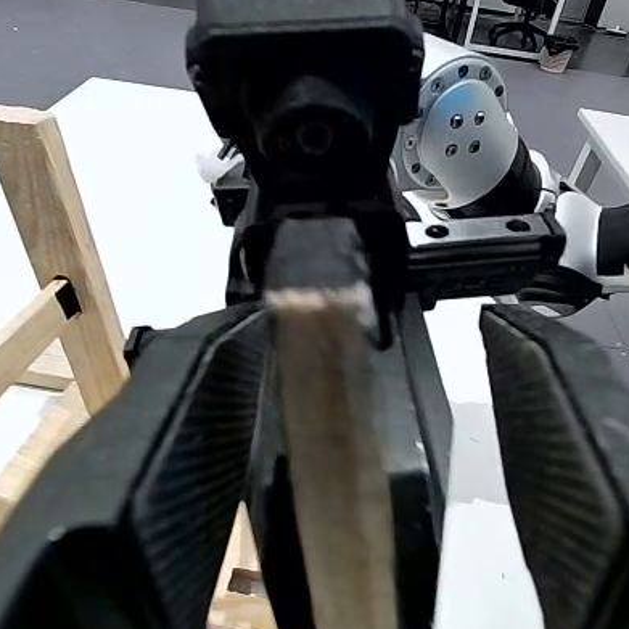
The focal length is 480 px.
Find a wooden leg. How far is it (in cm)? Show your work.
Pixel: (23, 137)
Endpoints: (32, 263), (93, 240)
Apparent span = √((93 - 32)² + (263 - 240)²) = 65 px
True span ≈ 3.8 cm
Distance = focal length × true span / apparent span = 480 × 3.8 / 65 = 28.1 cm
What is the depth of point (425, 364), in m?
0.124
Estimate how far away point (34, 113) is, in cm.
26.8
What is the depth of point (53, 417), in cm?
36.4
